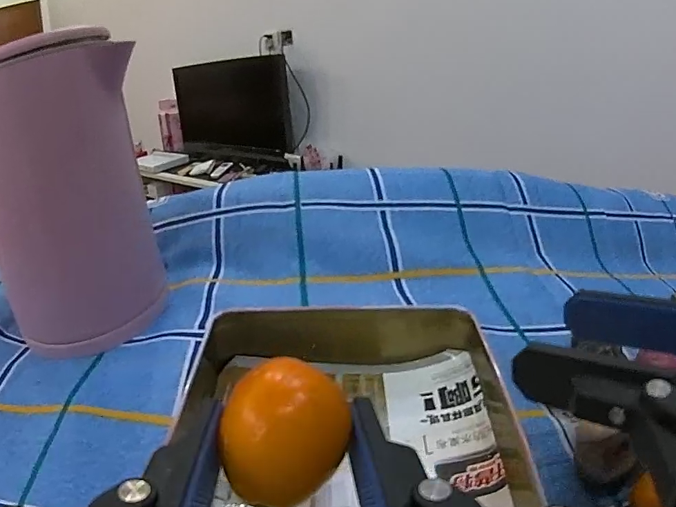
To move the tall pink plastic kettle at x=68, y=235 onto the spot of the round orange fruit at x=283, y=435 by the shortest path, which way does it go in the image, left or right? right
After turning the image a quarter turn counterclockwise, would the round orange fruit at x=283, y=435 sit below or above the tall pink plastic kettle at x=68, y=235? above
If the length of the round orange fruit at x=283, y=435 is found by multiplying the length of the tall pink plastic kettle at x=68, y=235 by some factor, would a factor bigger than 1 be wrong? yes
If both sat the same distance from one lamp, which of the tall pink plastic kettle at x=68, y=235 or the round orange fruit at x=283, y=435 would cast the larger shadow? the tall pink plastic kettle
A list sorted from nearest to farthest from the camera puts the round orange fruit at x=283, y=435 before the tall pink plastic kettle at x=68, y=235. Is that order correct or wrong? correct
